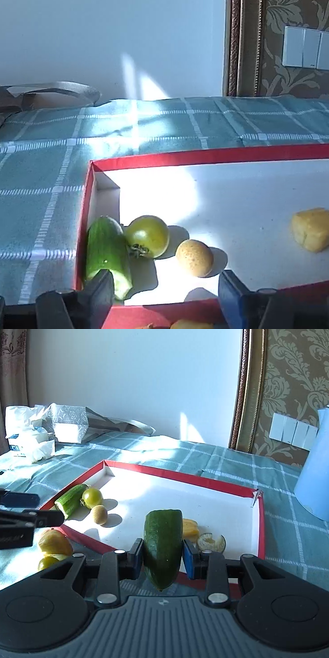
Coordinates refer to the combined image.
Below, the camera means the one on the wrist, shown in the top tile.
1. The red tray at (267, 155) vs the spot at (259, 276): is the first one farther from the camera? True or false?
true
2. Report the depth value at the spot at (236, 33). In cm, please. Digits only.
61.9
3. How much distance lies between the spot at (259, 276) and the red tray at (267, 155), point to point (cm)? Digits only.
16.1
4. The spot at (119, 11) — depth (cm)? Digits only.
65.8
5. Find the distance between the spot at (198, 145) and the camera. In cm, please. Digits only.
44.2
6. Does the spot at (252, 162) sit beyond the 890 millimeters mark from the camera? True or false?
false
